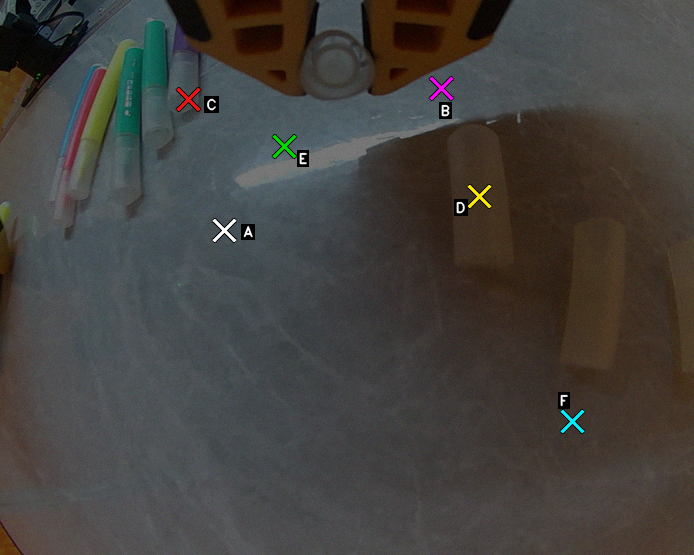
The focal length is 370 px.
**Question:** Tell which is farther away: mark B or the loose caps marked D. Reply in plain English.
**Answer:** Mark B, it's more distant.

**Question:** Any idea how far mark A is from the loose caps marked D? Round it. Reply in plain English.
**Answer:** Looks like 8 centimetres.

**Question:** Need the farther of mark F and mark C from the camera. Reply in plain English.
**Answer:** Mark C sits farther back.

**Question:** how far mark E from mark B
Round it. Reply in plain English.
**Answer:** Approximately 6 centimetres.

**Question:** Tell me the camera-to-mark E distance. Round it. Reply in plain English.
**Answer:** It's 12 centimetres away.

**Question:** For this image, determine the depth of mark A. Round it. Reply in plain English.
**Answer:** The depth is 12 centimetres.

